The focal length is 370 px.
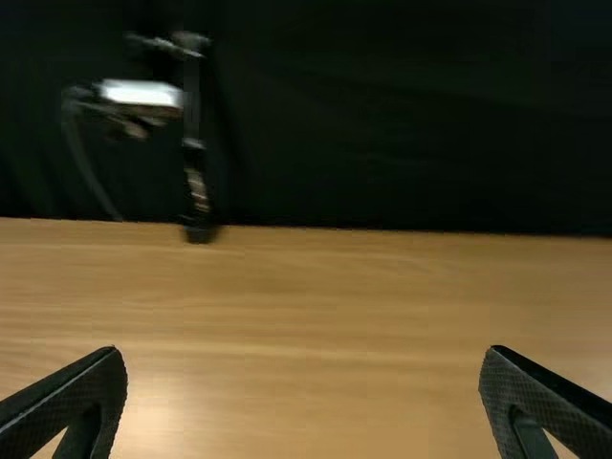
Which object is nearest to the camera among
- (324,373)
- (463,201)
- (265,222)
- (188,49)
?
(324,373)

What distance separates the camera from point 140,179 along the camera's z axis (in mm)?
723

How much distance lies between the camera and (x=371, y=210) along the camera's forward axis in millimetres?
707

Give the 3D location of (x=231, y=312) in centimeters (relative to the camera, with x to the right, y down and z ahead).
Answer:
(-9.5, 11.3, 51.7)

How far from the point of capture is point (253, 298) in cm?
53.3

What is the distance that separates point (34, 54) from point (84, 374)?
727 millimetres

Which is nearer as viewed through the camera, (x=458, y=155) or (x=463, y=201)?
(x=458, y=155)

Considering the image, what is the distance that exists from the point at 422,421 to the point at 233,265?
0.335 meters

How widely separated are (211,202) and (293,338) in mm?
291

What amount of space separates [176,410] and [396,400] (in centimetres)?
25.0

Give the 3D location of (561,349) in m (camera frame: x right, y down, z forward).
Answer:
(0.329, 0.149, 0.461)

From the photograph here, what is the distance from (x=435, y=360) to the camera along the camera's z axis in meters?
0.455

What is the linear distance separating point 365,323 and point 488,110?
37.2cm

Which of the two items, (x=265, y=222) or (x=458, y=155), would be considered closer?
(x=458, y=155)

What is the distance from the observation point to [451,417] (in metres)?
0.404

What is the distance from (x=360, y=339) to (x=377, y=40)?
41.6cm

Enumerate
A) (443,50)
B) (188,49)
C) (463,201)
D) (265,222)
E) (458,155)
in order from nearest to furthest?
(443,50) < (188,49) < (458,155) < (463,201) < (265,222)

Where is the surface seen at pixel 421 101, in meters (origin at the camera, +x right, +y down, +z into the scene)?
(0.186, -0.199, 0.568)

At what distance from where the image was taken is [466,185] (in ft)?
2.116

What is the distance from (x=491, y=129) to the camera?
0.577m

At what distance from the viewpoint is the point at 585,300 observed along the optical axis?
0.515 metres

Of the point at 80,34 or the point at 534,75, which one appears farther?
the point at 80,34

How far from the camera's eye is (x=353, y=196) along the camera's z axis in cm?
69.4
